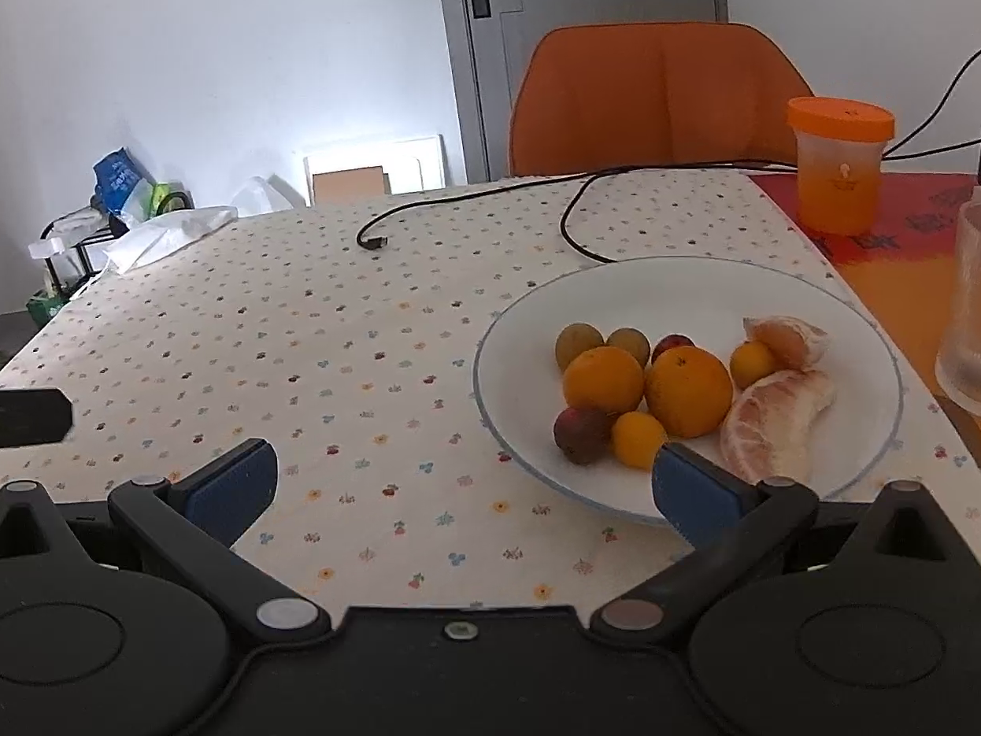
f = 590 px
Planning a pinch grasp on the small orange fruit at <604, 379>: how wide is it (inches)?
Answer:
around 1.5 inches
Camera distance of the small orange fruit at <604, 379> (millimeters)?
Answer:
around 259 millimeters
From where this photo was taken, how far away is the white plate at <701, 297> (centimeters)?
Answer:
around 32.9 centimeters
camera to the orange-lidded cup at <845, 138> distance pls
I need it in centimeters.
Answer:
around 38.9 centimeters
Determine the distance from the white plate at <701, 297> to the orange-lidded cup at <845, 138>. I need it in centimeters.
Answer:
around 22.1 centimeters
